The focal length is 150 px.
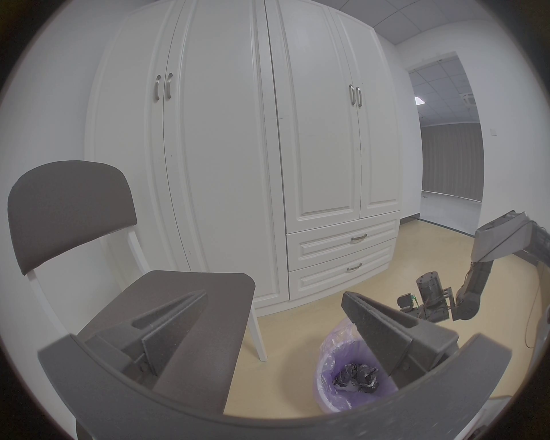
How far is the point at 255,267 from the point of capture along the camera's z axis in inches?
23.33

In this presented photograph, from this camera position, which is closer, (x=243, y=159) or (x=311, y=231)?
(x=243, y=159)

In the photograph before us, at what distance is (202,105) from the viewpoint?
1.281 feet

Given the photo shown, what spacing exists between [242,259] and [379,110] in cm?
100.1

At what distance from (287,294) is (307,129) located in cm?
72.7

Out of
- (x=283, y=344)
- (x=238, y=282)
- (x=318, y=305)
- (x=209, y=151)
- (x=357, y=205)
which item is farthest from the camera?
(x=318, y=305)

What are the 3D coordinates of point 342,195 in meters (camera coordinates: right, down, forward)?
(0.301, -0.111, 0.619)

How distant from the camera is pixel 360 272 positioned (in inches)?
31.13

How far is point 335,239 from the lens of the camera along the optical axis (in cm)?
66.6

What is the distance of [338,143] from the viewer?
55.3cm

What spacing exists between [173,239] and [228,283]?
0.303 m

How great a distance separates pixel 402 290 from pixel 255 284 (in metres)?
0.936

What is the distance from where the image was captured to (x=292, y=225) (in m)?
0.588

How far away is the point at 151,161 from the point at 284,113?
497 millimetres

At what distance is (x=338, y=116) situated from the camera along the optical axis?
1.713 ft

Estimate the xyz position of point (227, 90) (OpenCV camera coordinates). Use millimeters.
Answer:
(-161, -448, 396)

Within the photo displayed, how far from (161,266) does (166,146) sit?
44.6 centimetres

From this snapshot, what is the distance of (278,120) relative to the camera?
470 millimetres

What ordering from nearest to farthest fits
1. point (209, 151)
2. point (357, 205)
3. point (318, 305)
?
point (209, 151) < point (357, 205) < point (318, 305)

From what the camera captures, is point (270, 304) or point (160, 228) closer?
point (160, 228)

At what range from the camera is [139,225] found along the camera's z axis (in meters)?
0.427

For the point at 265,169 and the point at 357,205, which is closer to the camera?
the point at 265,169

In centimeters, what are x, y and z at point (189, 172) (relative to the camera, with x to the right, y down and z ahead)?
(-28.1, -16.0, 43.9)
